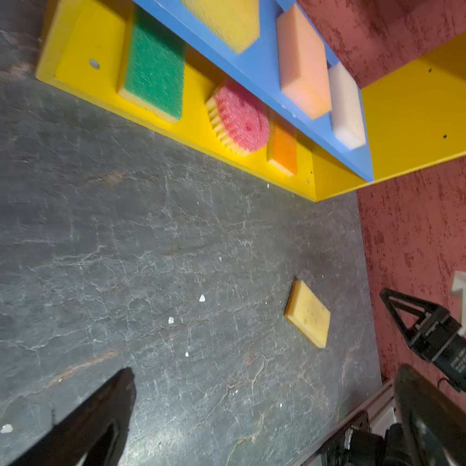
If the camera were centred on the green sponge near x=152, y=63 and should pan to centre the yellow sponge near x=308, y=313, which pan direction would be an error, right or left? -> Left.
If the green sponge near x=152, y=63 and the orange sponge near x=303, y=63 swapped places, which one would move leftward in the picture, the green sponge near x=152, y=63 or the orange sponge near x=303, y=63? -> The orange sponge.
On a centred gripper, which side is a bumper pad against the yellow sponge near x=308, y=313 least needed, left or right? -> Left.
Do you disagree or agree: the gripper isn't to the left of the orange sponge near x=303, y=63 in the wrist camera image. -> Disagree.
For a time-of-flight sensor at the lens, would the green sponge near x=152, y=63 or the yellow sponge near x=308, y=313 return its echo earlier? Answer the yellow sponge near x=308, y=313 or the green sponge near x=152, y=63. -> The green sponge.
